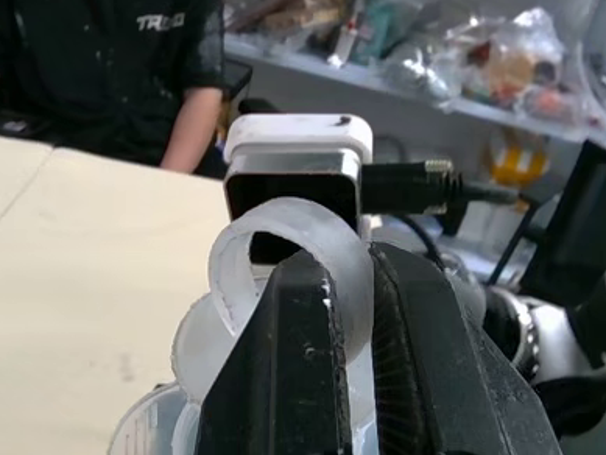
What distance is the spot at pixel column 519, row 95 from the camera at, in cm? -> 155.0cm or so.
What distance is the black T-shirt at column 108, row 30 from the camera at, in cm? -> 103.6cm from the camera.
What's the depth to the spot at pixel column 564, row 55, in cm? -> It's about 155.1cm away.
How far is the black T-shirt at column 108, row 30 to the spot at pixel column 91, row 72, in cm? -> That's roughly 7.8cm.
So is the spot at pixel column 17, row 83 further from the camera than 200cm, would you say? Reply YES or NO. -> NO.
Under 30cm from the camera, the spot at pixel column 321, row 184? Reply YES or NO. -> YES.
